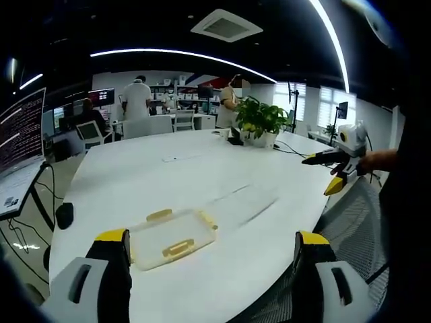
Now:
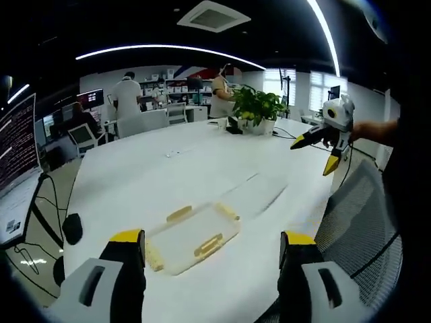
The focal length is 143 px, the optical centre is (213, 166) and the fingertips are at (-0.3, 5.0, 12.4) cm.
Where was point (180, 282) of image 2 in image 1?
[148, 278]
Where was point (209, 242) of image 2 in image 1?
[178, 245]
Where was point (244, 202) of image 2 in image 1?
[228, 212]
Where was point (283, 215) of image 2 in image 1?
[267, 229]
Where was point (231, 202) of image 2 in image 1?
[214, 211]
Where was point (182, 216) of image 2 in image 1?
[162, 218]
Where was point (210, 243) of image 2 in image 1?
[179, 246]
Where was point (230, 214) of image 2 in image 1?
[209, 222]
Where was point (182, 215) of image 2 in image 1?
[161, 217]
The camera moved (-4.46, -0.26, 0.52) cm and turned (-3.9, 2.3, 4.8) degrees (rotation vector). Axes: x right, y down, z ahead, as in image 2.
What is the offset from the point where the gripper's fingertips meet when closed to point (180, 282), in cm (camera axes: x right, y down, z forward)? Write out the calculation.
Same point in image 1: (148, 278)
Lens distortion: too large to triangulate
Depth ≈ 16.3 cm
Right of the camera ≈ -5.1 cm
Down from the camera ≈ 18.3 cm
From the fingertips = (right, down, depth) - fingertips = (-5.1, 18.3, 16.3) - (-0.3, 5.0, 12.4) = (-4.8, 13.3, 3.9) cm
Between the fingers? no
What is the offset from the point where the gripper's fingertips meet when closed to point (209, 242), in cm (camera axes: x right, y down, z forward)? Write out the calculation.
Same point in image 1: (178, 245)
Lens distortion: too large to triangulate
Depth ≈ 20.6 cm
Right of the camera ≈ -0.6 cm
Down from the camera ≈ 12.3 cm
From the fingertips = (right, down, depth) - fingertips = (-0.6, 12.3, 20.6) - (-0.3, 5.0, 12.4) = (-0.3, 7.3, 8.2) cm
Between the fingers? no
